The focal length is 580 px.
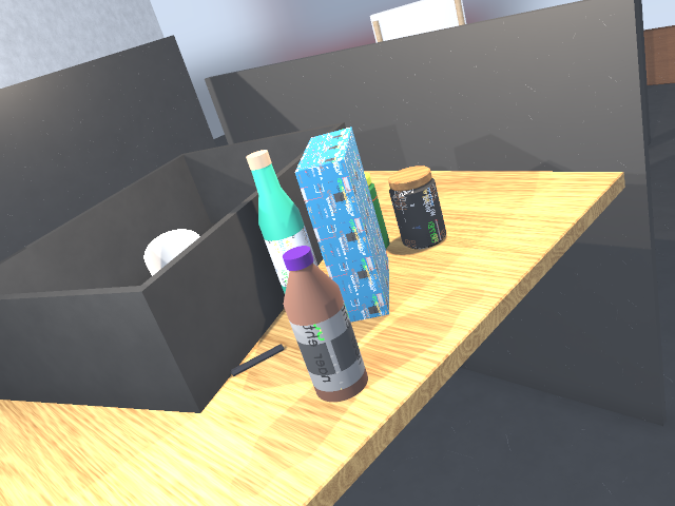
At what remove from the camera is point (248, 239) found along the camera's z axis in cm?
79.6

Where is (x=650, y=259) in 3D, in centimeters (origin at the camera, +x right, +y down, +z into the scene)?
(57.7, 1.3, 107.2)

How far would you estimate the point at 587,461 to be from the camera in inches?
47.52

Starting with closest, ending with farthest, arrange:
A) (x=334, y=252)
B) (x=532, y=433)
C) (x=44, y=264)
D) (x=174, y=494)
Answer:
(x=174, y=494), (x=334, y=252), (x=44, y=264), (x=532, y=433)

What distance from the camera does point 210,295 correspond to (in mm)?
717

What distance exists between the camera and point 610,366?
1.25 meters

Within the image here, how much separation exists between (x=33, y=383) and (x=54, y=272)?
0.22 metres

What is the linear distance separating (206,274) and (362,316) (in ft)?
0.69

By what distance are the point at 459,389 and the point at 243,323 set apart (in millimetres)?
904

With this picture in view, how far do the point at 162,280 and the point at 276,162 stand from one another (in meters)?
0.58

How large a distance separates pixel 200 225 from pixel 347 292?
2.095 ft

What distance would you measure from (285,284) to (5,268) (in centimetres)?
43.7

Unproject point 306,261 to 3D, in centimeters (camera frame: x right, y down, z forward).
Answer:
(-3.1, 0.9, 58.4)

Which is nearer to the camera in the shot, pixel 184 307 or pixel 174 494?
pixel 174 494

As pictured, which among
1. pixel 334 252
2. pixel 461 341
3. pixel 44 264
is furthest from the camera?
pixel 44 264

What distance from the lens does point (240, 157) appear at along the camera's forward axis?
120.8 cm

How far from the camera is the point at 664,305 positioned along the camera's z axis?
1585 mm

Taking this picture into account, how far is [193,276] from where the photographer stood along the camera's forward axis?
2.272 feet

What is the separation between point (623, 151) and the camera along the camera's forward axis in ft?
3.31

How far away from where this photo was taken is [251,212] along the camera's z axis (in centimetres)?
80.8

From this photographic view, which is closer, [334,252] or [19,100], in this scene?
[334,252]

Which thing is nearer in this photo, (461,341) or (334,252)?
(461,341)

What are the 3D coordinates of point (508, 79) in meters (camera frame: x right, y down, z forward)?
(0.321, -0.325, 1.088)
